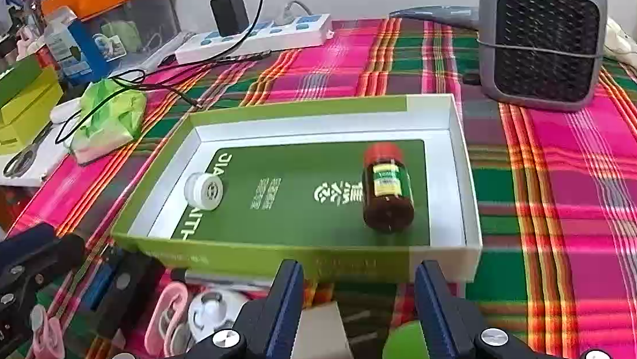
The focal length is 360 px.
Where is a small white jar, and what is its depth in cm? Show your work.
Location: (206, 190)
Edge pixels: (203, 172), (203, 211)
Span in the image = 211 - 172 = 39 px
True span ≈ 2.8 cm
Depth = focal length · true span / span in the image = 360 · 2.8 / 39 = 25.8 cm
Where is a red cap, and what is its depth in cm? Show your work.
Location: (384, 154)
Edge pixels: (364, 154), (401, 151)
Span in the image = √((401 - 364)² + (154 - 151)²) = 37 px
True span ≈ 2.5 cm
Depth = focal length · true span / span in the image = 360 · 2.5 / 37 = 24.3 cm
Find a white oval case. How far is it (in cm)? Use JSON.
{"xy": [211, 311], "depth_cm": 16.8}
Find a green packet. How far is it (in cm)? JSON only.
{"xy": [107, 120], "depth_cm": 33.3}
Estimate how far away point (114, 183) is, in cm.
30.6
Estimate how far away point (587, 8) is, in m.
0.219
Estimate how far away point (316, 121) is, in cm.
29.7
